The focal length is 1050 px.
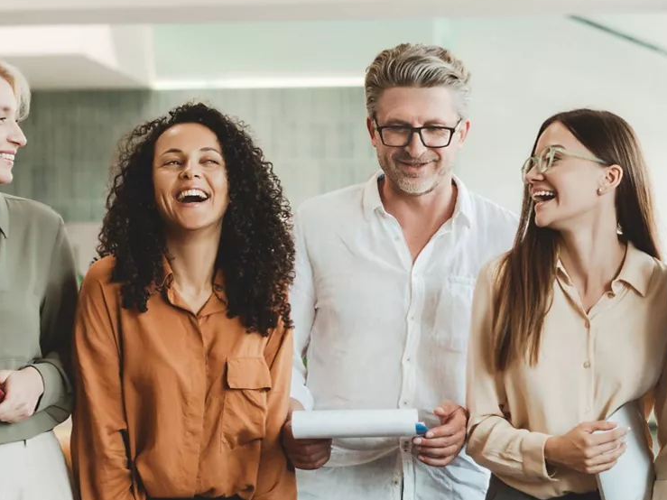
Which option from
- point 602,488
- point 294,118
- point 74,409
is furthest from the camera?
point 294,118

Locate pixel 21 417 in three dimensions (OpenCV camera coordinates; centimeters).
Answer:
(-58, 31, 200)

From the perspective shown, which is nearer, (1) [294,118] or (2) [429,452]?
(2) [429,452]

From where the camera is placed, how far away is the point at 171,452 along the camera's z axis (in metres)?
1.96

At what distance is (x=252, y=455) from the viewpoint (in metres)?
2.04

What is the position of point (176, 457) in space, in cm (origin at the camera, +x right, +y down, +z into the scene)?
(-29, 38, 196)

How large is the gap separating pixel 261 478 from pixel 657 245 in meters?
0.89

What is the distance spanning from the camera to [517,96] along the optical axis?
11033 millimetres

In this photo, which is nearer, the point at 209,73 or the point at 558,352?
the point at 558,352

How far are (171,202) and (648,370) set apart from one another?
95 centimetres

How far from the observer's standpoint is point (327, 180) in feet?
30.8

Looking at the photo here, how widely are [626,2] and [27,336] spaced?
3653 millimetres

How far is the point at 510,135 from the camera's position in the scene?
1091cm

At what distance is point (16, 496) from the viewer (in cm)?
201

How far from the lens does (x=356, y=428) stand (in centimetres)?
197

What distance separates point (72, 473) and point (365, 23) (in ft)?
23.8

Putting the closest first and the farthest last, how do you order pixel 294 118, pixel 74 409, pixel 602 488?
pixel 602 488, pixel 74 409, pixel 294 118

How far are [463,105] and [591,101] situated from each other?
9.26 metres

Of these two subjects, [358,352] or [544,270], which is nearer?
[544,270]

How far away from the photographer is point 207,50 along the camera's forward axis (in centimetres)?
949

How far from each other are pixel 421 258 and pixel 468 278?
0.38 ft

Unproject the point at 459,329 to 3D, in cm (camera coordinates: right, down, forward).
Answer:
(28, 18, 230)

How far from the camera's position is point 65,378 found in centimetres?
211
